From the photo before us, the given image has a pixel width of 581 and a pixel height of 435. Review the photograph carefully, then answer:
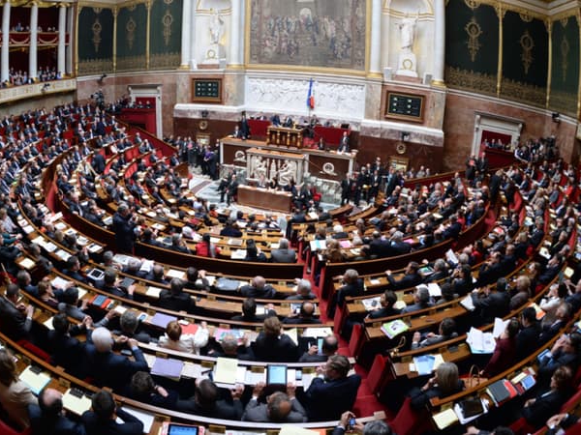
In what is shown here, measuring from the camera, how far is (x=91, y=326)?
20.2 ft

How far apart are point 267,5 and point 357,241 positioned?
19413 mm

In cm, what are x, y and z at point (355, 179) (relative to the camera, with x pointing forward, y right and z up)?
(2149, 279, 165)

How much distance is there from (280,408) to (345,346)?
3.39 meters

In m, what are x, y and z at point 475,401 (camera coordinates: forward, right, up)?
(5.35, 1.94, -1.94)

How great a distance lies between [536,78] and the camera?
73.5ft

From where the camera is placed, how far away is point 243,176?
24023 millimetres

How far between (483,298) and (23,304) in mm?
6771

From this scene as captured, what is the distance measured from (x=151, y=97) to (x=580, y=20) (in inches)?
878

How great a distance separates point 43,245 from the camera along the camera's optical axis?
925 cm

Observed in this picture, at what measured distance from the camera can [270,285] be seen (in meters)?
8.31

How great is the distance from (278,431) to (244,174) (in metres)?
20.0

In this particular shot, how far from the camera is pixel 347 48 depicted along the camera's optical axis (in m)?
25.5

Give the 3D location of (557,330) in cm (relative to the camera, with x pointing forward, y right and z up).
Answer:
(692, 358, -152)

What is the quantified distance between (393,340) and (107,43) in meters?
29.7

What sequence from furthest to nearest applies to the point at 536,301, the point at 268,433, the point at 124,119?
the point at 124,119, the point at 536,301, the point at 268,433

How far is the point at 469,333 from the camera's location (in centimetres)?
678

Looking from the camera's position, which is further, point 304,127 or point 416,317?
point 304,127

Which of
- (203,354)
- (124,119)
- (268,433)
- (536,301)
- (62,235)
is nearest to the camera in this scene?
(268,433)

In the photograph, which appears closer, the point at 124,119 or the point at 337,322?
the point at 337,322

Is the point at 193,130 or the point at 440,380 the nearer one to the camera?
the point at 440,380

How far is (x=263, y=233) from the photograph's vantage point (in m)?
12.6

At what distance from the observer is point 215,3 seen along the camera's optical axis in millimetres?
27260
